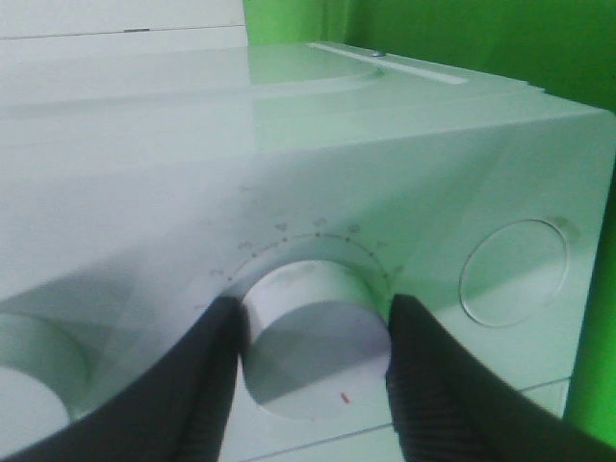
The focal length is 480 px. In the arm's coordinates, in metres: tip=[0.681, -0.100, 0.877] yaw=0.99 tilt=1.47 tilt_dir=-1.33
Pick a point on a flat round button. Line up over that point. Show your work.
Flat round button: at (515, 274)
Going straight down, the gripper lands at: (309, 338)
Offset right in the picture ≈ -0.009 m (measured parallel to the ground, though from here the point appears right of the landing spot)
Offset up in the picture ≈ -0.005 m (measured parallel to the ground, though from here the point appears above the landing spot)
Picture right, in the arm's axes = (cos(yaw), sin(yaw)) = (cos(0.99), sin(0.99)) = (0.549, 0.836)
Picture up, in the arm's axes = (-sin(yaw), cos(yaw)) = (-0.836, 0.549)
Move = offset right × picture right + offset up × picture up = -0.009 × (0.549, 0.836) + (-0.005) × (-0.836, 0.549) = (-0.001, -0.010) m
Goal = tip + move = (0.681, -0.100) + (-0.001, -0.010) = (0.680, -0.110) m
Length of the move = √((-0.001)² + (-0.010)²) = 0.010 m
Lined up before moving (within 0.02 m)? 0.010 < 0.02, so yes
